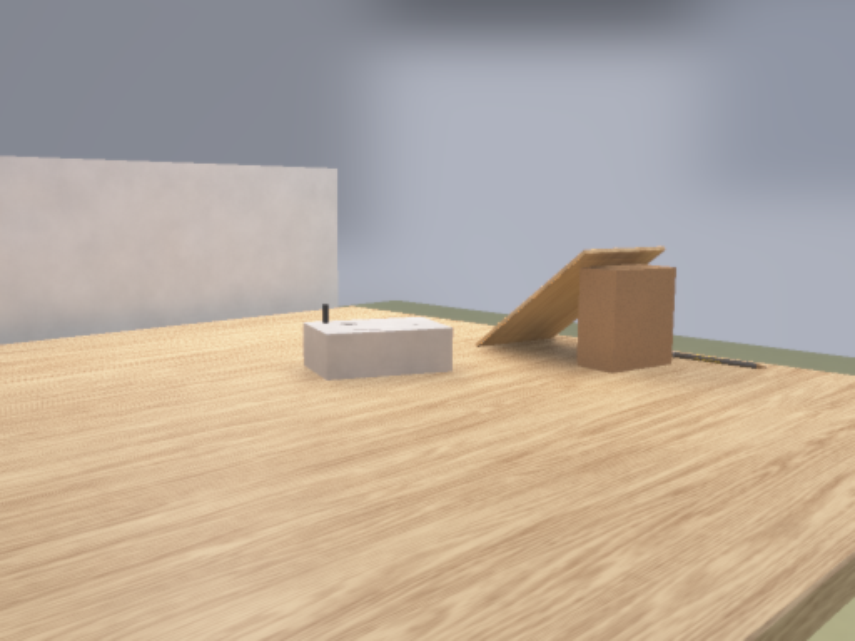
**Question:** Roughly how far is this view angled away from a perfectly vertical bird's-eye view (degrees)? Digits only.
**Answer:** 82

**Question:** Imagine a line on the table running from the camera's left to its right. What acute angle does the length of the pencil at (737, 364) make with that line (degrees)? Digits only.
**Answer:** 42

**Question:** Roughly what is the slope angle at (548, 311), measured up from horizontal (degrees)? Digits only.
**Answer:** 35

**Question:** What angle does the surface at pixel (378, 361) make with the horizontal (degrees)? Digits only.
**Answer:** 90

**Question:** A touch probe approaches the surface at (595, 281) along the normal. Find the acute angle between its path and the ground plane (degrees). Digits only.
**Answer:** 0

